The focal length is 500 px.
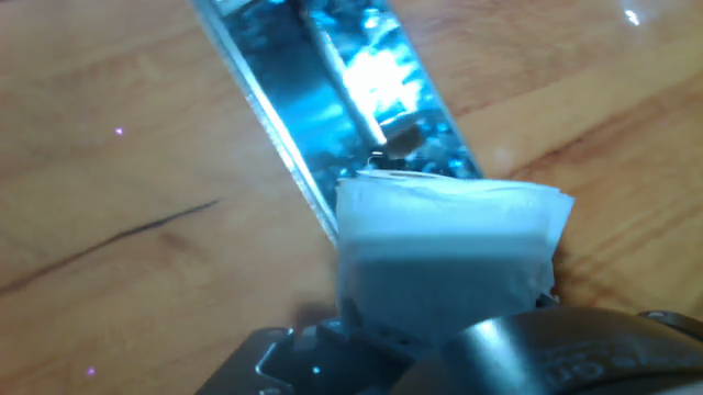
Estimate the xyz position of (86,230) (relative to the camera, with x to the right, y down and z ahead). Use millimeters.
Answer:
(-164, 19, 301)

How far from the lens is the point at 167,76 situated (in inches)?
11.82

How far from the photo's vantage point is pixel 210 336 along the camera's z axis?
0.31m

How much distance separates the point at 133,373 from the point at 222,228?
0.10 m

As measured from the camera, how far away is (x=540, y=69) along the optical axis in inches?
12.12

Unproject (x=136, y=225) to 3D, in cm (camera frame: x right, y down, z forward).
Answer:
(-13.4, 1.6, 30.2)

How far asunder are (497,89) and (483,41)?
1.21 inches

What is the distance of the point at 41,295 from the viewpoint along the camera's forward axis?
30.1 cm

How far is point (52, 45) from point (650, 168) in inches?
14.68

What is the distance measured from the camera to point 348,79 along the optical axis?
298 mm

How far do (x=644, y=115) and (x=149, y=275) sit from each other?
1.052 feet

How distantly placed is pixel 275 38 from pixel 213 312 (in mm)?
170

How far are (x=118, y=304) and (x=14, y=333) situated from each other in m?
0.07

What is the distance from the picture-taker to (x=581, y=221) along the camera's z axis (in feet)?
1.02

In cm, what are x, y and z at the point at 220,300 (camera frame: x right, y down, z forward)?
(-8.5, 6.2, 30.5)

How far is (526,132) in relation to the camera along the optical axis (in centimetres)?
30.9

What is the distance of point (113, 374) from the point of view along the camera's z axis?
0.30m

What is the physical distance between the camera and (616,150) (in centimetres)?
31.1
